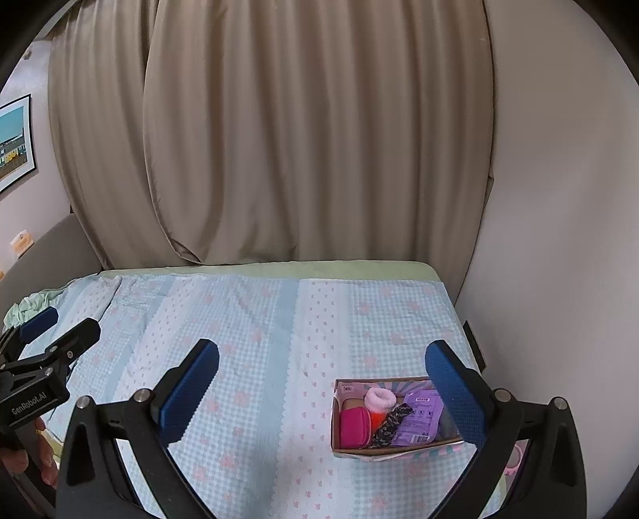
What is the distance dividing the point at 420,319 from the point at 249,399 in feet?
1.829

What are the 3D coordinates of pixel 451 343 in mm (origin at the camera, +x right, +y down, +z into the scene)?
(392, 217, 631)

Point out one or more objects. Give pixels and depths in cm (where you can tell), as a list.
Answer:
- magenta pouch (354, 429): 43.3 cm
- purple packet (419, 417): 42.5 cm
- plain wall (559, 240)
- dark patterned band (389, 425)
- small pink patterned cardboard box (395, 449): 35.9 cm
- white-pink fluffy scrunchie (380, 399): 47.2 cm

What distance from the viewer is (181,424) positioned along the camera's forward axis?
65 mm

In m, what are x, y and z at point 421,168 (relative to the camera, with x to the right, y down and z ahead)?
(0.382, -0.385, 0.806)

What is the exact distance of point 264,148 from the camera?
2.560 feet

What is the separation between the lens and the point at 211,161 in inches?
30.67

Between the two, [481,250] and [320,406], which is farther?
[481,250]

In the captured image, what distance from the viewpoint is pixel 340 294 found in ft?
2.754

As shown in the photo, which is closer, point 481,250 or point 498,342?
point 498,342

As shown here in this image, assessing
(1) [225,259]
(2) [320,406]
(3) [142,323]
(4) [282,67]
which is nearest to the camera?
(2) [320,406]

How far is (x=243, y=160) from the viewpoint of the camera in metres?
0.798

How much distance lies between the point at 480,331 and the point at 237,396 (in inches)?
34.33

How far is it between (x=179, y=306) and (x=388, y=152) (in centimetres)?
96.4

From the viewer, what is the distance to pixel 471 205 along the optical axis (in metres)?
0.749

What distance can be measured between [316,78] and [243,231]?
0.648 meters

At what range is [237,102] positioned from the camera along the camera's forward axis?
669mm

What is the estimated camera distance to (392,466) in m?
0.395
